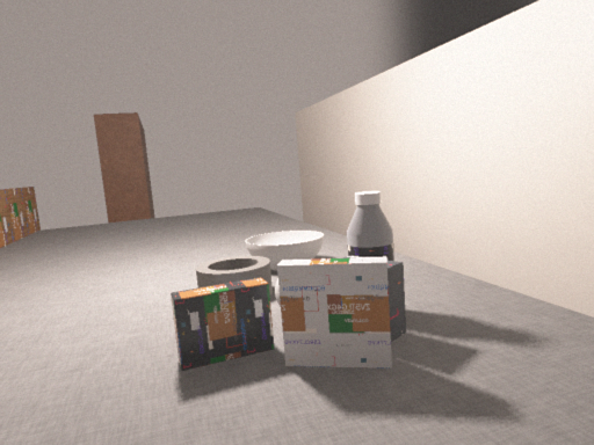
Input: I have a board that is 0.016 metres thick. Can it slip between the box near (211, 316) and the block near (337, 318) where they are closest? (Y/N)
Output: Y
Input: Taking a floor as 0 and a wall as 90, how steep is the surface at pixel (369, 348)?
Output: around 90°
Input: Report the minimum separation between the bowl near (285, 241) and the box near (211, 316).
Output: around 0.265 metres
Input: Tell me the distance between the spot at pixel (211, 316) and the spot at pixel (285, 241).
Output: around 0.458 metres
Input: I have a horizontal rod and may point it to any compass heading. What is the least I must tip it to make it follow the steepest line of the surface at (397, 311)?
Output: around 90°
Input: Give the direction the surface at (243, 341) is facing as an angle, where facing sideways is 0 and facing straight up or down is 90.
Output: around 0°
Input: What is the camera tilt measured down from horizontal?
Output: around 8°
